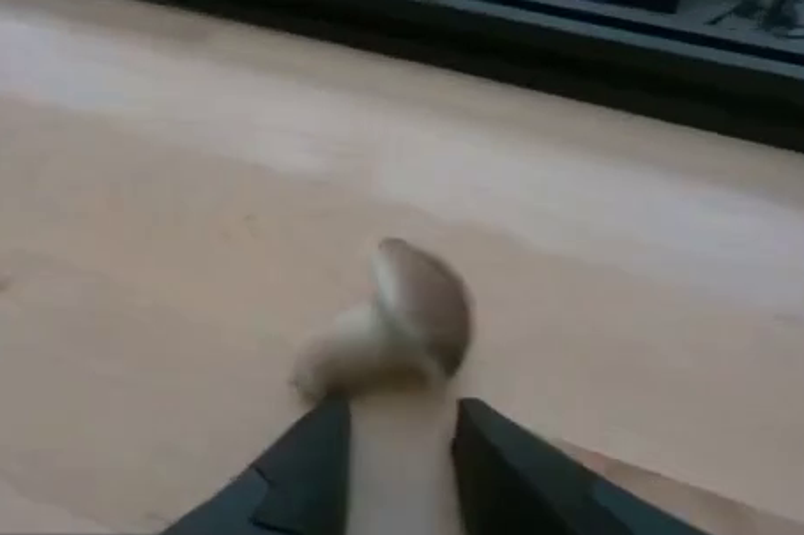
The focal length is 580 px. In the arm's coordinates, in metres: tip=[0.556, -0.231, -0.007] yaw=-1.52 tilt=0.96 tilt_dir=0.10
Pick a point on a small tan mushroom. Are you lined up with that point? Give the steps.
Small tan mushroom: at (393, 327)
Going straight down, the gripper lands at: (410, 420)
Error right in the image ≈ -0.002 m
Error up in the image ≈ 0.015 m
Image right, in the arm's axes = (cos(yaw), sin(yaw)) = (cos(-1.52), sin(-1.52)) = (0.051, -0.999)
Image up, in the arm's axes = (-sin(yaw), cos(yaw)) = (0.999, 0.051)
Move = error right × image right + error up × image up = -0.002 × (0.051, -0.999) + 0.015 × (0.999, 0.051) = (0.015, 0.003) m
Target = tip + move = (0.556, -0.231) + (0.015, 0.003) = (0.571, -0.228) m
Length of the move = √(0.015² + 0.003²) = 0.015 m
Lined up (within 0.02 m)? 0.015 < 0.02, so yes
